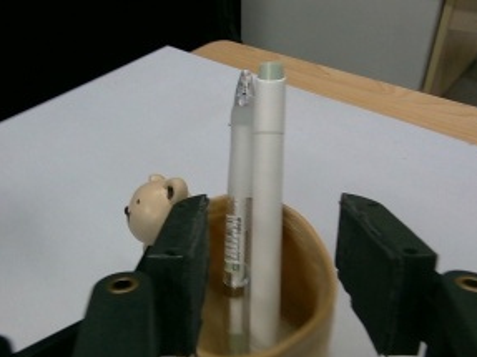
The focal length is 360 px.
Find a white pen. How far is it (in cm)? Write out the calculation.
Position in the image: (270, 90)
Edges: (253, 205), (281, 206)
Apparent size = √((281 − 253)² + (206 − 205)²) = 28 px
True size ≈ 1.1 cm
Depth = focal length × true size / apparent size = 360 × 1.1 / 28 = 14.1 cm
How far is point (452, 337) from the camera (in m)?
0.061
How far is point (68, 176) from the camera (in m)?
0.318
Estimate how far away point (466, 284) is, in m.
0.069
